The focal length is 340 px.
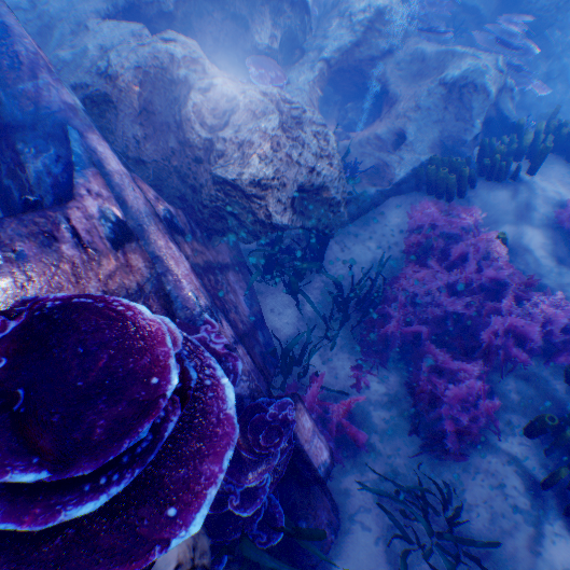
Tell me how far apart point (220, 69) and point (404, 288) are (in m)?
5.60

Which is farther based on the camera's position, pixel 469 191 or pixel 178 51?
pixel 469 191

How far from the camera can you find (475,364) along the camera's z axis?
4779 mm

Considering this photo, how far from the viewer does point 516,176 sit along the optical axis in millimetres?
6602

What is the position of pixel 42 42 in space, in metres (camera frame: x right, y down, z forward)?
(-4.29, -4.25, 6.27)

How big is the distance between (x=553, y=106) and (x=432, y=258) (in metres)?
8.70

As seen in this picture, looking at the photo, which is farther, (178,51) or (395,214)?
(395,214)

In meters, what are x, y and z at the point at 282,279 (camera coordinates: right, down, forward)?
(-0.05, -0.07, 6.24)

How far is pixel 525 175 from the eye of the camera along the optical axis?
684 cm

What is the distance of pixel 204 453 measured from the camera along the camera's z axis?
7.36 ft

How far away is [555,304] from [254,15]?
696 cm

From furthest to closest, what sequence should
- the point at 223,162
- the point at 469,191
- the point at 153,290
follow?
the point at 469,191
the point at 223,162
the point at 153,290

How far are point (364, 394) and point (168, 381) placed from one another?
4006 millimetres

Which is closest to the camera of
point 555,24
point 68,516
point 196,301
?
point 68,516

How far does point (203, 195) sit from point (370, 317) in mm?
3265

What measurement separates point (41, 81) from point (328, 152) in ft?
10.3

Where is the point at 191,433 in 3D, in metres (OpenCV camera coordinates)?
(-0.65, 1.04, 2.32)

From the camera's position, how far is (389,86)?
786cm

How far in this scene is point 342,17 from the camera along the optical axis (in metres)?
7.20

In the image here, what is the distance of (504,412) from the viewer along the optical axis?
4584 mm

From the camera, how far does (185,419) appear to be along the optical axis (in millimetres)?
2382

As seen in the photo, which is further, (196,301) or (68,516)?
(196,301)

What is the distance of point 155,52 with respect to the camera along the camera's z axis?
4408mm
